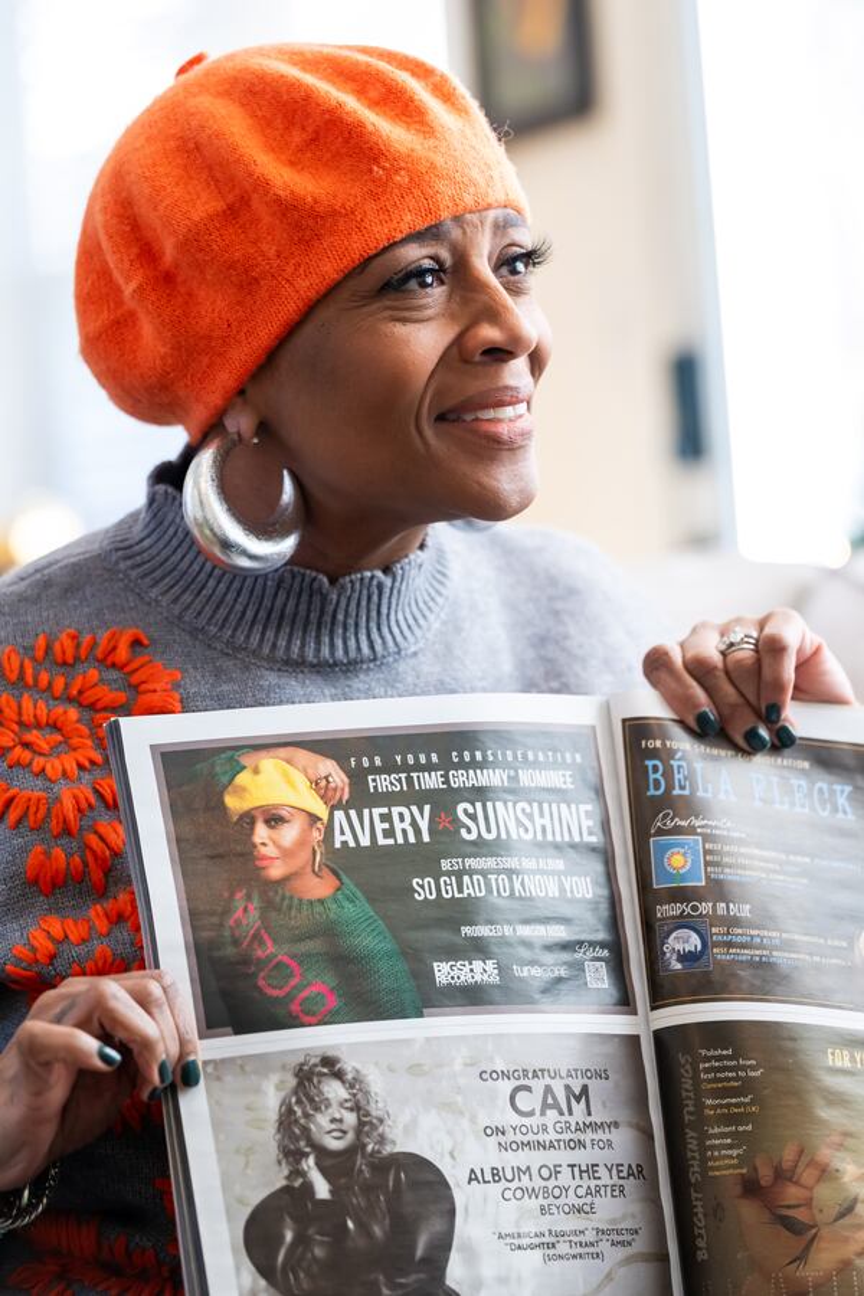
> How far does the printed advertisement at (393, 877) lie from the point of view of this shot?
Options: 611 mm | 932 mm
932 mm
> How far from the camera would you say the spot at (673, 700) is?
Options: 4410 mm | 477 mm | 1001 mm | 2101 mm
1001 mm
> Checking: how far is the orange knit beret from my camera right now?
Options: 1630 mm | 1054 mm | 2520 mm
1054 mm
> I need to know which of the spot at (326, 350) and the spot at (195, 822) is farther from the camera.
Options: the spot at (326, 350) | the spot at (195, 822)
the spot at (326, 350)
